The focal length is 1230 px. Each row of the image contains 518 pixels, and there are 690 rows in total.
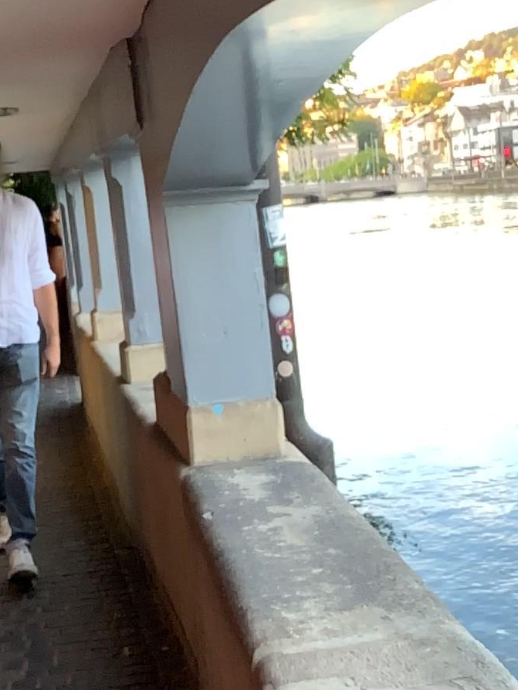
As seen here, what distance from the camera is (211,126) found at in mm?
2942

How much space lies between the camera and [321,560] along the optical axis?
2830mm

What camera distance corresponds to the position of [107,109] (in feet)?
14.2

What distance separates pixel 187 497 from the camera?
347 centimetres

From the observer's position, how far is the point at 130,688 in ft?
12.8

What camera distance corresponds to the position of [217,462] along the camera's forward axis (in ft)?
12.5

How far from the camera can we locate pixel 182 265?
3866 millimetres

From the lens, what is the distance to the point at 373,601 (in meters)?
2.53

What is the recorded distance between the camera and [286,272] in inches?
164
